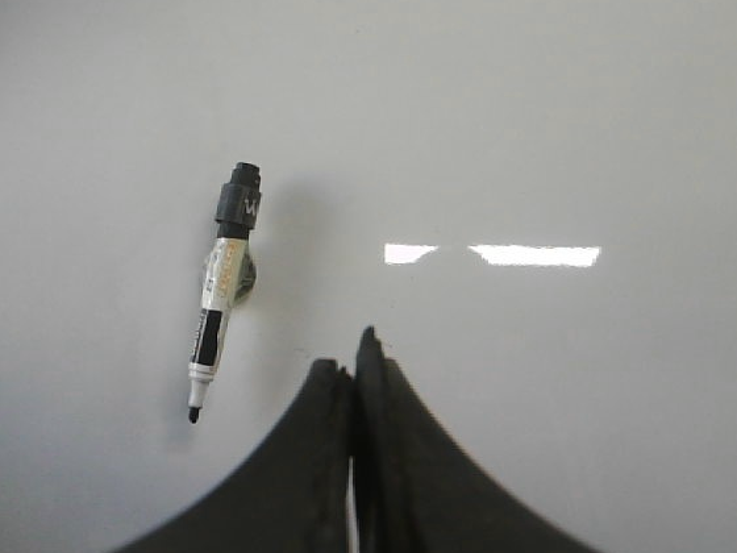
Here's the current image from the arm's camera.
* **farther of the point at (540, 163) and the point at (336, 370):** The point at (540, 163)
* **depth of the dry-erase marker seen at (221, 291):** 13.3 inches
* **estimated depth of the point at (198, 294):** 14.2 inches
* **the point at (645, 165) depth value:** 14.7 inches
